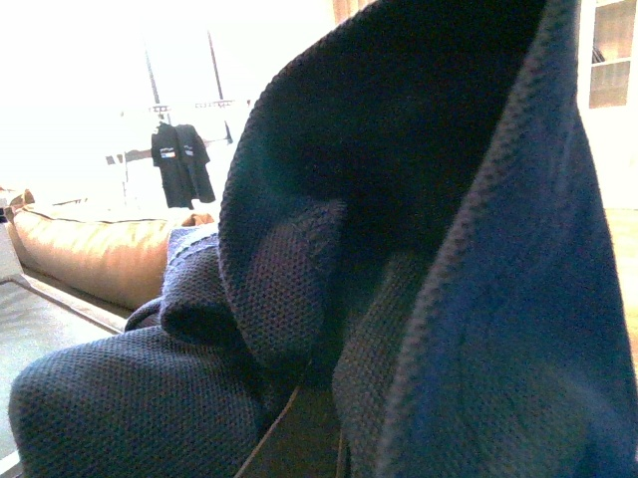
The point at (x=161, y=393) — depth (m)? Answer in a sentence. The point at (x=161, y=393) appears at a camera distance of 0.075 metres.
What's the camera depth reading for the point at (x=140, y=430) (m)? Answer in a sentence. In camera coordinates, the point at (x=140, y=430) has a depth of 0.071 metres.
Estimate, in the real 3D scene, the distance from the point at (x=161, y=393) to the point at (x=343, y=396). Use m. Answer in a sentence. The straight-line distance between the point at (x=161, y=393) and the point at (x=343, y=396) is 0.035 metres.
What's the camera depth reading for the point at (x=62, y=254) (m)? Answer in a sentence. The point at (x=62, y=254) has a depth from the camera of 0.757 metres.
